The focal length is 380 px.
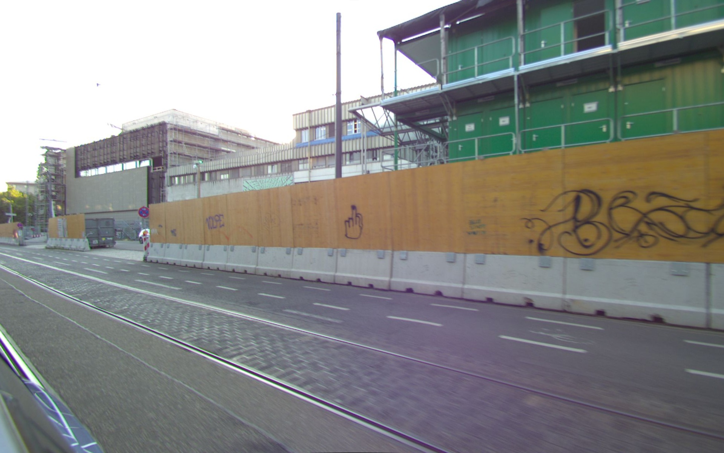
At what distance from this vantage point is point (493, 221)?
798 centimetres

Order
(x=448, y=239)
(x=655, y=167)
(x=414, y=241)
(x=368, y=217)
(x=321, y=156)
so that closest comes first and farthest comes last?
(x=655, y=167), (x=448, y=239), (x=414, y=241), (x=368, y=217), (x=321, y=156)

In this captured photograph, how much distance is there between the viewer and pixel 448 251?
868cm

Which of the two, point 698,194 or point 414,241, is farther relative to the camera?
point 414,241

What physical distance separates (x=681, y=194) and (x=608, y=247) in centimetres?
131

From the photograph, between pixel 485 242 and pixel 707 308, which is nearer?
pixel 707 308

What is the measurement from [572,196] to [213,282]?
9.85 metres

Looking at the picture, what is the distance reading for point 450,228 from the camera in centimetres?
864

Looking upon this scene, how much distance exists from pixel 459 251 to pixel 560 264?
2.05 meters

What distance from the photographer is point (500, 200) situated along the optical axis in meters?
7.87

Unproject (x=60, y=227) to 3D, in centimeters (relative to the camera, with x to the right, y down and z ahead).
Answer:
(-2776, 16, 3533)

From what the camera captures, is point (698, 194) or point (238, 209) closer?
point (698, 194)

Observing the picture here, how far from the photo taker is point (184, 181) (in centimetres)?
6108

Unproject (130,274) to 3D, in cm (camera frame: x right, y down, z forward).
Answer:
(-872, 185, 1451)

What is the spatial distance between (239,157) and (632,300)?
218ft

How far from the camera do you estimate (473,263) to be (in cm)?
824

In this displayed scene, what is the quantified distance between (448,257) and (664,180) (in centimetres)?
411

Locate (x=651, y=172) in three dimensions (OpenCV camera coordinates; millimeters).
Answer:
(4916, -856, 6263)

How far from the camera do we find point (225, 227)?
15.1 metres

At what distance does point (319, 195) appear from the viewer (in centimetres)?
1144

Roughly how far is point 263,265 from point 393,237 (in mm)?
5666

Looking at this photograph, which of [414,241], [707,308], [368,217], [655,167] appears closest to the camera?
[707,308]

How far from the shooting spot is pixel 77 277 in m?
13.3
